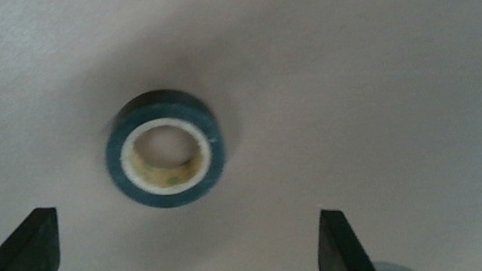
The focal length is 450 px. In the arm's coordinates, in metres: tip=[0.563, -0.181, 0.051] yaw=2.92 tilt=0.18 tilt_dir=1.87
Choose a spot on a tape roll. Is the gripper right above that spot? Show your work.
Tape roll: pixel (165, 164)
Where the gripper would land: (186, 185)
Error right in the image ≈ -0.010 m
Error up in the image ≈ 0.003 m
Image right, in the arm's axes = (cos(yaw), sin(yaw)) = (cos(2.92), sin(2.92)) = (-0.976, 0.220)
Image up, in the arm's axes = (-sin(yaw), cos(yaw)) = (-0.220, -0.976)
Move = error right * image right + error up * image up = -0.010 * (-0.976, 0.220) + 0.003 * (-0.220, -0.976) = (0.009, -0.005) m
New position = tip + move = (0.563, -0.181) + (0.009, -0.005) = (0.572, -0.186) m
Distance to move = sqrt(0.009^2 + (-0.005)^2) = 0.010 m
Lined up (within 0.02 m)? 0.010 < 0.02, so yes
